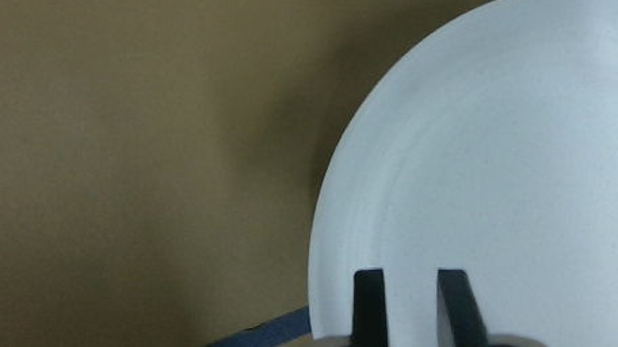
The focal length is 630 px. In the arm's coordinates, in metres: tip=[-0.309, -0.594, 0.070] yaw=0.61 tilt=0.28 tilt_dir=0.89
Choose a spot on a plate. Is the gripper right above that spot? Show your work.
Plate: at (579, 147)
Going straight down, the gripper lands at: (353, 245)
Gap right in the image ≈ 0.092 m
Gap up in the image ≈ 0.028 m
Image right, in the arm's axes = (cos(yaw), sin(yaw)) = (cos(0.61), sin(0.61)) = (0.820, 0.573)
Image up, in the arm's axes = (-sin(yaw), cos(yaw)) = (-0.573, 0.820)
Move = gap right × image right + gap up × image up = 0.092 × (0.820, 0.573) + 0.028 × (-0.573, 0.820) = (0.059, 0.076) m
New position = tip + move = (-0.309, -0.594) + (0.059, 0.076) = (-0.250, -0.518) m
Length of the move = √(0.059² + 0.076²) = 0.096 m
Lined up (within 0.02 m)? 0.096 ≥ 0.02, so no
